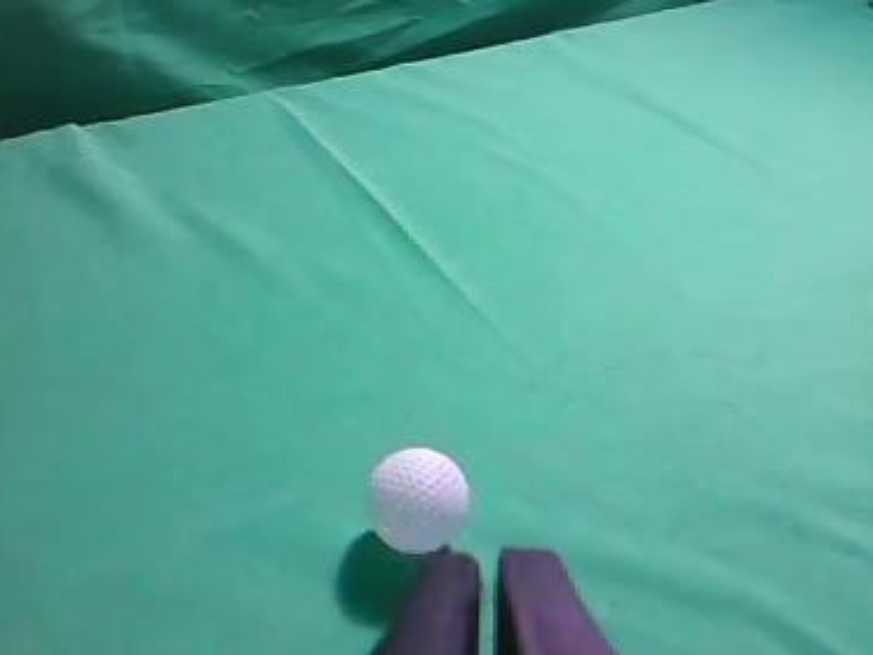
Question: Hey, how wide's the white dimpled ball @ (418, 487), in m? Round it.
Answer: 0.04 metres

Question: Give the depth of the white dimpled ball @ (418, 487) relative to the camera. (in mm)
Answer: 428 millimetres

